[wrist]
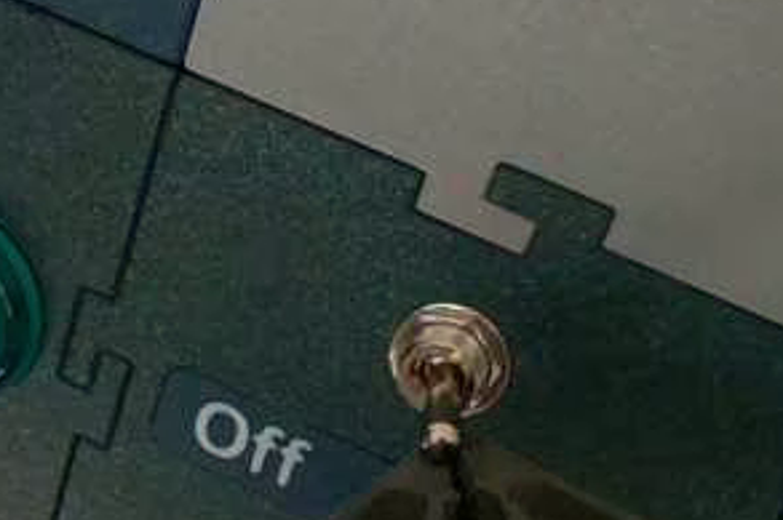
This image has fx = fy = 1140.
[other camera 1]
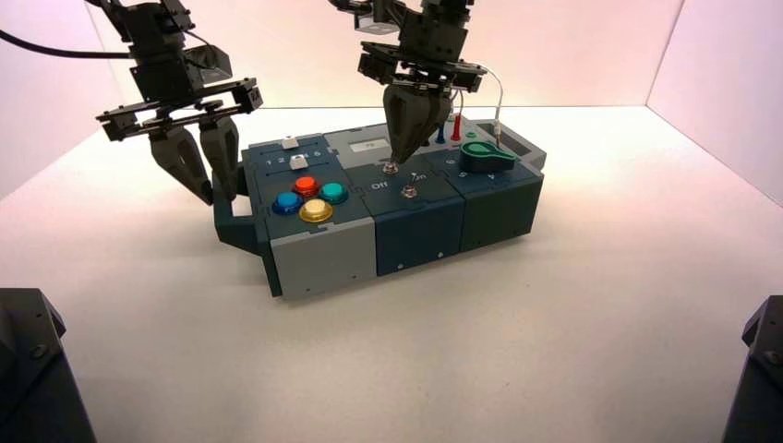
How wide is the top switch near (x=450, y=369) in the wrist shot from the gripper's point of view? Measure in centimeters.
1.6 cm
